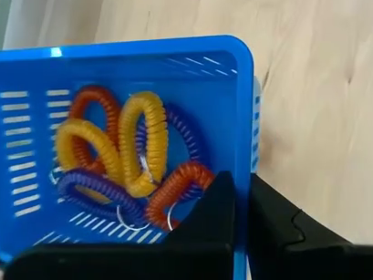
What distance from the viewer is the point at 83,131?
166mm

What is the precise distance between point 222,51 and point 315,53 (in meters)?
0.294

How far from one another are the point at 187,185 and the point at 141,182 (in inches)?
0.95

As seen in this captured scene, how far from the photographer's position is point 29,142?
0.173 meters

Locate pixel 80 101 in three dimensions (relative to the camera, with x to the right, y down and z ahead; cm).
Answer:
(-6.2, -2.3, 17.8)

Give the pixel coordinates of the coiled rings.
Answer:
[123,159]

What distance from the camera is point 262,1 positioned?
13.95 inches

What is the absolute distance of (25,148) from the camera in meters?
0.172

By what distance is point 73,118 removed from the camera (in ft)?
0.581

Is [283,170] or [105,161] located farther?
[283,170]

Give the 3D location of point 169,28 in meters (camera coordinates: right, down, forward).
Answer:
(-0.021, -0.144, 0.381)

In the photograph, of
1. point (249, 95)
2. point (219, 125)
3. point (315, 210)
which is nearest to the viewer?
point (249, 95)

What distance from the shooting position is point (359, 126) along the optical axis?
12.50 inches

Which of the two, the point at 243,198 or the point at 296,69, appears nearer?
the point at 243,198

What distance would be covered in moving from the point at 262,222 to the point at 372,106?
0.314m

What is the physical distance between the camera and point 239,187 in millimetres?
89

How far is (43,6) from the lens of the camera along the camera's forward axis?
430 millimetres

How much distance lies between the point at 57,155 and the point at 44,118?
0.076 feet
